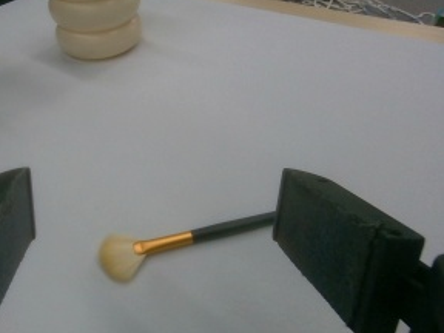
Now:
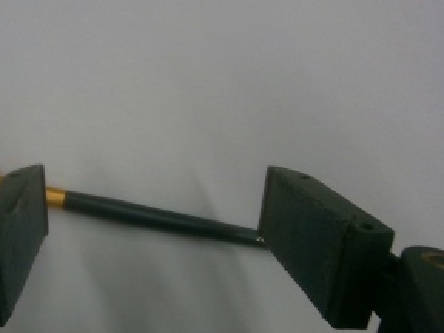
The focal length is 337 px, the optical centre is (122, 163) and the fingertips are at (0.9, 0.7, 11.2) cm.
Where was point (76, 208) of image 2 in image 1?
[201, 238]
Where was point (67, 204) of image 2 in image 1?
[194, 237]
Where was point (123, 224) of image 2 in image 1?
[232, 236]
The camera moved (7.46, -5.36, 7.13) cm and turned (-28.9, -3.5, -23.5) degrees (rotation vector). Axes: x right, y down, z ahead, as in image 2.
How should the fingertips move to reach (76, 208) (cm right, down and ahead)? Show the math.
Match in image 1: (201, 238)
Lens distortion: small
Without the rotation = (201, 238) rotated by (28.9, 3.5, 23.5) degrees = (220, 99)
Parallax in x = 220 - 76 = 144 px
Pixels from centre = 220 - 122 = 98 px
Depth = (focal length * move right - pixels from centre * move ahead) / parallax = (337 * 7.46 - 98 * 7.13) / 144 = (2514.02 - 698.74) / 144 = 1815.28 / 144 = 12.6 cm
Right of the camera = (x - centre x) * depth / focal length = (76 - 122) * 12.6 / 337 = -1.7 cm
Down from the camera = (y - centre y) * depth / focal length = (208 - 163) * 12.6 / 337 = 1.7 cm
Offset = (right, down, depth) - fingertips = (-1.7, 1.7, 12.6) - (0.9, 0.7, 11.2) = (-2.6, 1.0, 1.4) cm
Between the fingers? maybe
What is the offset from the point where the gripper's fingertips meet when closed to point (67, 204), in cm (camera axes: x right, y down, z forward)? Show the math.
Match in image 1: (194, 237)
Lens distortion: small
Without the rotation = (194, 237) rotated by (28.9, 3.5, 23.5) degrees = (215, 96)
Parallax in x = 215 - 67 = 148 px
Pixels from centre = 215 - 122 = 93 px
Depth = (focal length * move right - pixels from centre * move ahead) / parallax = (337 * 7.46 - 93 * 7.13) / 148 = (2514.02 - 663.09) / 148 = 1850.93 / 148 = 12.5 cm
Right of the camera = (x - centre x) * depth / focal length = (67 - 122) * 12.5 / 337 = -2.0 cm
Down from the camera = (y - centre y) * depth / focal length = (204 - 163) * 12.5 / 337 = 1.5 cm
Offset = (right, down, depth) - fingertips = (-2.0, 1.5, 12.5) - (0.9, 0.7, 11.2) = (-2.9, 0.8, 1.3) cm
Between the fingers? maybe
